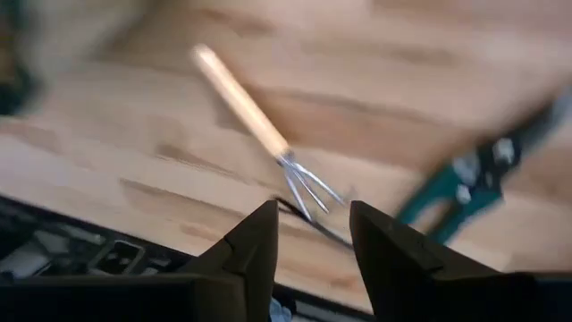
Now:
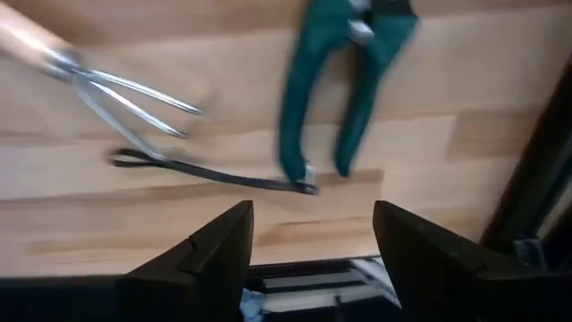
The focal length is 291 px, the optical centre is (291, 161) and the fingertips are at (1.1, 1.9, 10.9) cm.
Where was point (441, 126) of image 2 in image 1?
[497, 258]
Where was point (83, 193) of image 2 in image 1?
[238, 211]
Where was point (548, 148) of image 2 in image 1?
out of view
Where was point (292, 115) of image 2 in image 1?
[402, 220]
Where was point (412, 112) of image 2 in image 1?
[479, 243]
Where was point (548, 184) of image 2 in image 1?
out of view
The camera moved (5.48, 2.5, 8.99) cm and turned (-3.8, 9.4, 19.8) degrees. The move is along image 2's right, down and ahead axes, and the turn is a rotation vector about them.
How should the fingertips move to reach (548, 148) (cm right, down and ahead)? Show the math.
In image 1: out of view, so can't triangulate
Depth ≈ 17.0 cm
Right of the camera ≈ 15.2 cm
Down from the camera ≈ -0.8 cm
From the fingertips = (right, down, depth) − fingertips = (15.2, -0.8, 17.0) − (1.1, 1.9, 10.9) = (14.1, -2.7, 6.1) cm
If I closed now, would that point be between the fingertips? no
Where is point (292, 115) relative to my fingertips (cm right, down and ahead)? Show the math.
In image 1: (402, 220)
Lens distortion: small
With the camera's turn undone = (402, 220) rotated by (3.8, -9.4, -19.8) degrees = (360, 167)
Parallax in x = 360 − 292 = 68 px
Pixels from centre = 360 − 291 = 69 px
Depth = (focal length × move right − pixels from centre × move ahead) ÷ parallax = (291 × 5.48 − 69 × 8.99) ÷ 68 = (1594.68 − 620.31) ÷ 68 = 974.37 ÷ 68 = 14.3 cm
Right of the camera = (x − centre x) × depth ÷ focal length = (292 − 291) × 14.3 ÷ 291 = 0.0 cm
Down from the camera = (y − centre y) × depth ÷ focal length = (115 − 161) × 14.3 ÷ 291 = -2.3 cm
From the fingertips = (right, down, depth) − fingertips = (0.0, -2.3, 14.3) − (1.1, 1.9, 10.9) = (-1.1, -4.2, 3.4) cm
If I closed now, would that point be between the fingertips? no
